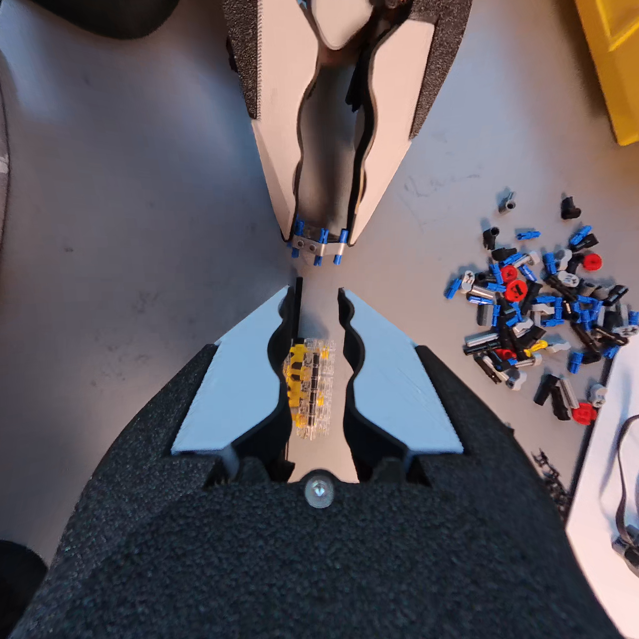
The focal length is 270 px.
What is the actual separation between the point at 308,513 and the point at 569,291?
0.787 feet

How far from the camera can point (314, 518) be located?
4.9 centimetres

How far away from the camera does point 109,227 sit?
7.70 inches

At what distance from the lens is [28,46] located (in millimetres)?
192

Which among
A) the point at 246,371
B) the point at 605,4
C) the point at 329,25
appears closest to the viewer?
the point at 246,371

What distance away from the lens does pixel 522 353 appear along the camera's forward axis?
0.191 meters

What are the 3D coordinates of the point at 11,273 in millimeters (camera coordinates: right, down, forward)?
(-223, -33, 194)

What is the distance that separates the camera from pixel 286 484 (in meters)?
0.053

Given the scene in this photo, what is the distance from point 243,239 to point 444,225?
0.492 feet

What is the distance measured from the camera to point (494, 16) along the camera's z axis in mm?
199

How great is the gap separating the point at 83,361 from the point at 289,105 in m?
0.217

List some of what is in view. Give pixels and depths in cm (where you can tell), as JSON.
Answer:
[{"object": "yellow box", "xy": [615, 69], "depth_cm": 18.0}, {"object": "clear block", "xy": [311, 383]}]

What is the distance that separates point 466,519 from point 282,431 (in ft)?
0.145

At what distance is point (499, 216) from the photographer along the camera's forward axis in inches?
7.91

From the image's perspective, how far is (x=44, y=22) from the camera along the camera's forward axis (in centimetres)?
19.2

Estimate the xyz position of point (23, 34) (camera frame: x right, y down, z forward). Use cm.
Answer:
(-21.2, -20.4, 19.2)

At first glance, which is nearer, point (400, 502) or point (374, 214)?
point (400, 502)

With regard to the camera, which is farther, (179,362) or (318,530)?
(179,362)
